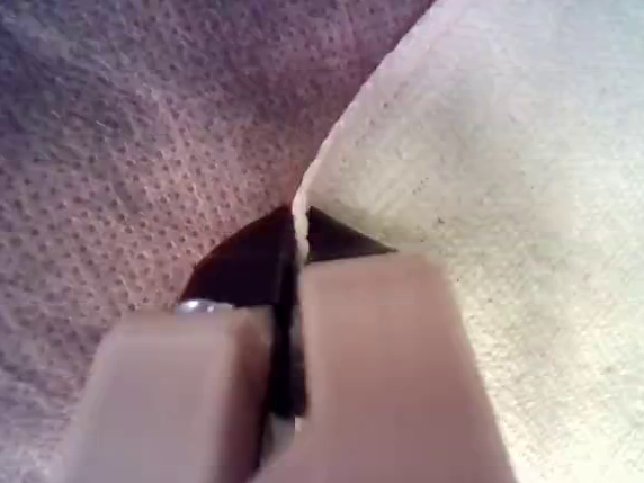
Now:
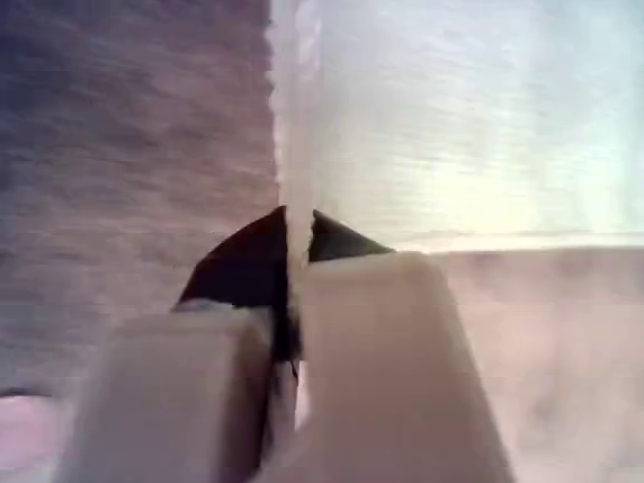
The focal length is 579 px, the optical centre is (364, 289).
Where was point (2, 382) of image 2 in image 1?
out of view
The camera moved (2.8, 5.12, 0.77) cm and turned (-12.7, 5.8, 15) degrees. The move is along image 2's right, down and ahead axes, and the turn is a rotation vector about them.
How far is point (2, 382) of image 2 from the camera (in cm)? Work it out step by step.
Match in image 1: out of view, so can't triangulate
Depth ≈ 11.7 cm
